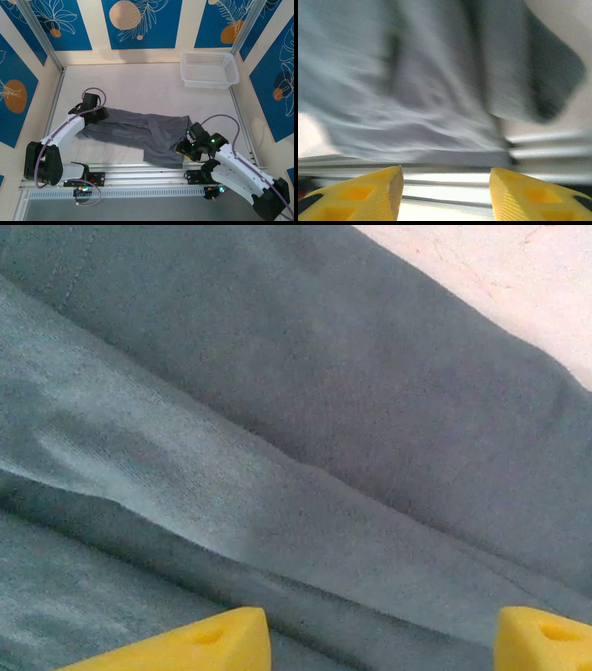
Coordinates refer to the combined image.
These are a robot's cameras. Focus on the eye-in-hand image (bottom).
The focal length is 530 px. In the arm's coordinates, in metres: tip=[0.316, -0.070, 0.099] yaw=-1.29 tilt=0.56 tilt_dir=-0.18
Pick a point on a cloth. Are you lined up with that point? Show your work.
Cloth: pixel (279, 450)
Where the gripper would land: (318, 562)
Offset right in the image ≈ -0.011 m
Offset up in the image ≈ 0.034 m
Image right, in the arm's axes = (cos(yaw), sin(yaw)) = (cos(-1.29), sin(-1.29)) = (0.277, -0.961)
Image up, in the arm's axes = (-sin(yaw), cos(yaw)) = (0.961, 0.277)
Move = offset right × image right + offset up × image up = -0.011 × (0.277, -0.961) + 0.034 × (0.961, 0.277) = (0.030, 0.020) m
Goal = tip + move = (0.316, -0.070) + (0.030, 0.020) = (0.346, -0.050) m
Length of the move = √(0.030² + 0.020²) = 0.036 m
Lined up (within 0.02 m)? 0.036 ≥ 0.02, so no
